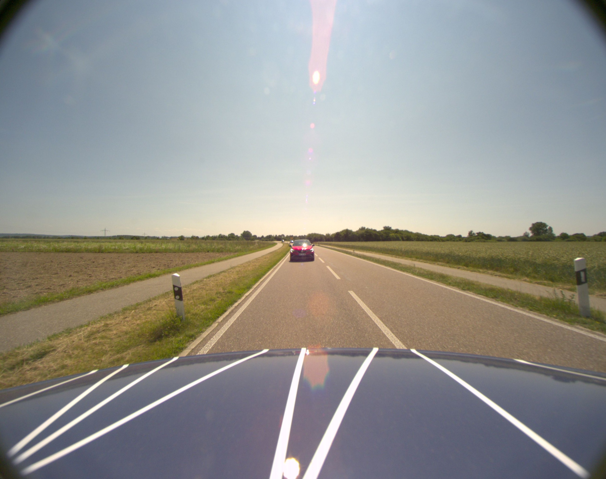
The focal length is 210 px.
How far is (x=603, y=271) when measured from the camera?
8507mm

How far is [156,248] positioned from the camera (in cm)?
3346

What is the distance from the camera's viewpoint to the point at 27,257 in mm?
24204

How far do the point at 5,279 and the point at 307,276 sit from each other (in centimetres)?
1604

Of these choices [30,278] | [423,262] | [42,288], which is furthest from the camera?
[423,262]

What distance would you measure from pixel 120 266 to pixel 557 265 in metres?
27.8

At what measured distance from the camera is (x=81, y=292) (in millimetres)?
7761

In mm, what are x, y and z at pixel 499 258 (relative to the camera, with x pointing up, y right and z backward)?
(-989, 11805, -12850)

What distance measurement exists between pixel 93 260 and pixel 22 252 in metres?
19.6

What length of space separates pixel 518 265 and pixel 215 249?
35.8 m

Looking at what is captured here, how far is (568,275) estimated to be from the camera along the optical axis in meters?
9.59

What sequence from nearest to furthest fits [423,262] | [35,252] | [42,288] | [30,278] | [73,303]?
[73,303] < [42,288] < [30,278] < [423,262] < [35,252]

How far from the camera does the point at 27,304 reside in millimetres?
6449

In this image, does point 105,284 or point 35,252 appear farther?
point 35,252

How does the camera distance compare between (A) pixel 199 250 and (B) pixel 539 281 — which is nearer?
(B) pixel 539 281

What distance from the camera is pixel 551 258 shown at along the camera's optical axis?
458 inches

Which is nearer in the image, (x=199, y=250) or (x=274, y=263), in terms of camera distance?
(x=274, y=263)

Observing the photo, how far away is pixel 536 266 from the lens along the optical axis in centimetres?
1119

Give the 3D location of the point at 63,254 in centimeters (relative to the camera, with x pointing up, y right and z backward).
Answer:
(-165, -3157, -2795)

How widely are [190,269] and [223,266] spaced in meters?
2.37

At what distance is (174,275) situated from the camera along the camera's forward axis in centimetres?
1235

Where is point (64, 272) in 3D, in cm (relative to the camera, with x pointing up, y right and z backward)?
(-195, -1545, -1370)

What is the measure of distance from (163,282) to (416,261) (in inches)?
763
